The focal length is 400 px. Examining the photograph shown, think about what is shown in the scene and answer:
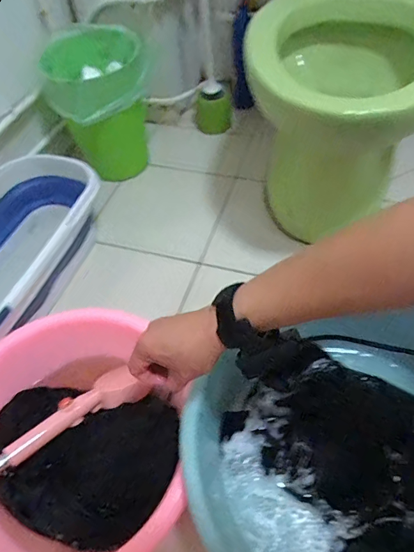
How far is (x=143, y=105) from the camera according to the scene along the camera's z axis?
1.14 meters

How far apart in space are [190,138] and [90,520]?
1.01 m

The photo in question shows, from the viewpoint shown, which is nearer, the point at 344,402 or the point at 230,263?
the point at 344,402

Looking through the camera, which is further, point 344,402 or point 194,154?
point 194,154

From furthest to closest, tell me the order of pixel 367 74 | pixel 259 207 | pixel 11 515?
pixel 259 207, pixel 367 74, pixel 11 515

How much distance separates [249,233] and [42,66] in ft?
2.10

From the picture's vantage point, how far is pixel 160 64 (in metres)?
1.17

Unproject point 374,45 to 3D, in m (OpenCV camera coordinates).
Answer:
(0.330, -0.455, 0.788)

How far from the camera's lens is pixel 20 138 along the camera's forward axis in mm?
970

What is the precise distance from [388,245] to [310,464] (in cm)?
43.4

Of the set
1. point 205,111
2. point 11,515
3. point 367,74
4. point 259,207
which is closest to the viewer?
point 11,515

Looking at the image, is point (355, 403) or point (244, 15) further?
point (244, 15)

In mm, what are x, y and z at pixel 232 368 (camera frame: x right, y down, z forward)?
(43, 157, 678)

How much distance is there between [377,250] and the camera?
0.985 ft

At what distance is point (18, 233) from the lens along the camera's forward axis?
2.921 feet

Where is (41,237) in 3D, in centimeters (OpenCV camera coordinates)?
(-38.3, -8.8, 92.2)

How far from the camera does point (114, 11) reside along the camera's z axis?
38.54 inches

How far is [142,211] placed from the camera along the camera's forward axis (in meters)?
0.98

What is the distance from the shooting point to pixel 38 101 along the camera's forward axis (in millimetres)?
935

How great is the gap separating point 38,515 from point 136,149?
0.82 m

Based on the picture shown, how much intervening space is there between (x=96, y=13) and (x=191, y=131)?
377mm

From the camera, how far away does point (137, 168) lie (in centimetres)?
108.1

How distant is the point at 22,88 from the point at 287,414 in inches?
50.19
